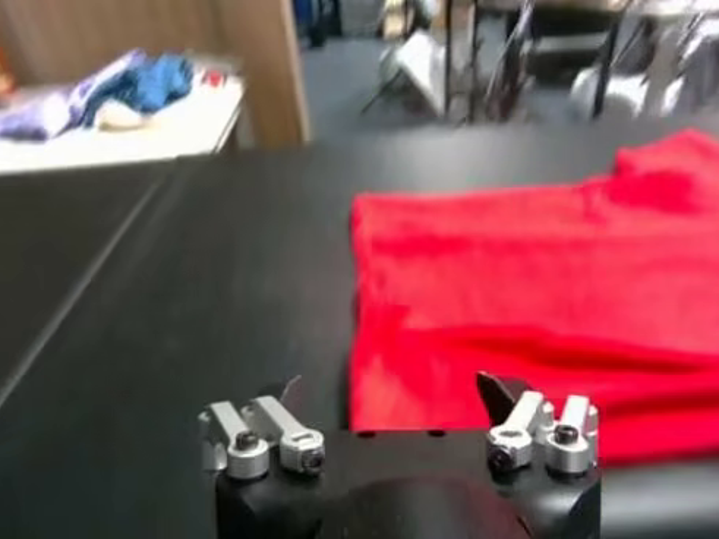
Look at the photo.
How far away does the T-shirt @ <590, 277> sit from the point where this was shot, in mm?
388

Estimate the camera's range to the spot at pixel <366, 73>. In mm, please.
4226

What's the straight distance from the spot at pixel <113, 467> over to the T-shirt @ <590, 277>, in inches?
14.4

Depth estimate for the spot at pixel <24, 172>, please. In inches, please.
26.8

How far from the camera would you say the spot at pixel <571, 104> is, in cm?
288.9

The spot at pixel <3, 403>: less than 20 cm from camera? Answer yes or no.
No

